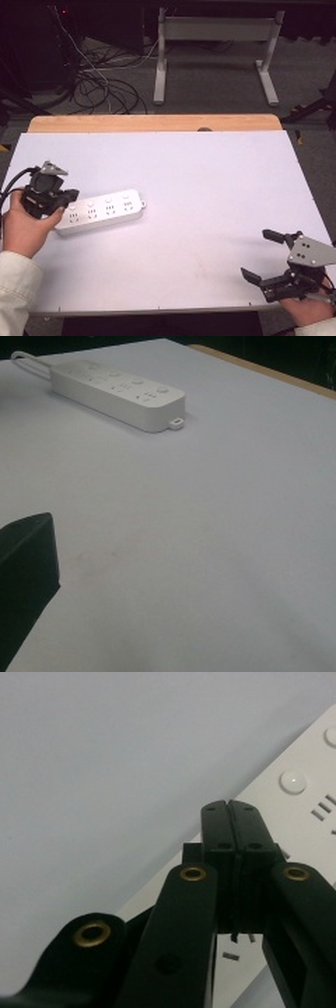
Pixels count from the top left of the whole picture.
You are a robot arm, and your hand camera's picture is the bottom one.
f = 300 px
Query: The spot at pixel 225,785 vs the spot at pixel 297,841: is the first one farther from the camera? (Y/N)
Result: Y
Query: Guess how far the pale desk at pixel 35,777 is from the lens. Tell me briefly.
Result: Maybe 22.3 cm.
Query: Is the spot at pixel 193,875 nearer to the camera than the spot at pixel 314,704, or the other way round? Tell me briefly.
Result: Closer: the spot at pixel 193,875
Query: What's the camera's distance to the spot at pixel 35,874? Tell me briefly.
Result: It's about 19.6 cm away.
